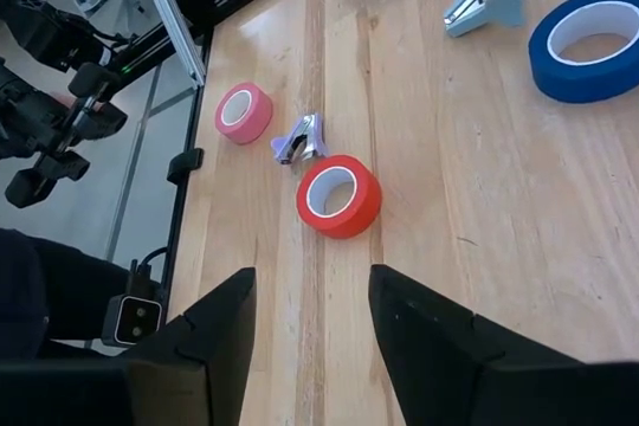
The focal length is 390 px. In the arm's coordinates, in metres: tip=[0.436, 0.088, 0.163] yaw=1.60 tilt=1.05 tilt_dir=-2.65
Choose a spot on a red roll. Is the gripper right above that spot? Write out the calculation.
Red roll: at (339, 195)
Going straight down, the gripper lands at: (464, 361)
Error right in the picture ≈ -0.059 m
Error up in the picture ≈ 0.126 m
Picture right, in the arm's axes = (cos(yaw), sin(yaw)) = (cos(1.60), sin(1.60)) = (-0.029, 1.000)
Picture up, in the arm's axes = (-sin(yaw), cos(yaw)) = (-1.000, -0.029)
Move = error right * picture right + error up * picture up = -0.059 * (-0.029, 1.000) + 0.126 * (-1.000, -0.029) = (-0.124, -0.063) m
Goal = tip + move = (0.436, 0.088) + (-0.124, -0.063) = (0.312, 0.025) m
Distance to move = sqrt((-0.124)^2 + (-0.063)^2) = 0.139 m
Lined up (within 0.02 m)? 0.139 >= 0.02, so no
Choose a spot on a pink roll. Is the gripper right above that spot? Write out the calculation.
Pink roll: at (244, 113)
Going straight down, the gripper lands at: (464, 361)
Error right in the picture ≈ -0.149 m
Error up in the picture ≈ 0.255 m
Picture right, in the arm's axes = (cos(yaw), sin(yaw)) = (cos(1.60), sin(1.60)) = (-0.029, 1.000)
Picture up, in the arm's axes = (-sin(yaw), cos(yaw)) = (-1.000, -0.029)
Move = error right * picture right + error up * picture up = -0.149 * (-0.029, 1.000) + 0.255 * (-1.000, -0.029) = (-0.251, -0.156) m
Goal = tip + move = (0.436, 0.088) + (-0.251, -0.156) = (0.185, -0.068) m
Distance to move = sqrt((-0.251)^2 + (-0.156)^2) = 0.296 m
Lined up (within 0.02 m)? 0.296 >= 0.02, so no
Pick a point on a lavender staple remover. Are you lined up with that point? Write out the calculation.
Lavender staple remover: at (299, 141)
Going straight down, the gripper lands at: (464, 361)
Error right in the picture ≈ -0.089 m
Error up in the picture ≈ 0.193 m
Picture right, in the arm's axes = (cos(yaw), sin(yaw)) = (cos(1.60), sin(1.60)) = (-0.029, 1.000)
Picture up, in the arm's axes = (-sin(yaw), cos(yaw)) = (-1.000, -0.029)
Move = error right * picture right + error up * picture up = -0.089 * (-0.029, 1.000) + 0.193 * (-1.000, -0.029) = (-0.190, -0.095) m
Goal = tip + move = (0.436, 0.088) + (-0.190, -0.095) = (0.246, -0.007) m
Distance to move = sqrt((-0.190)^2 + (-0.095)^2) = 0.212 m
Lined up (within 0.02 m)? 0.212 >= 0.02, so no
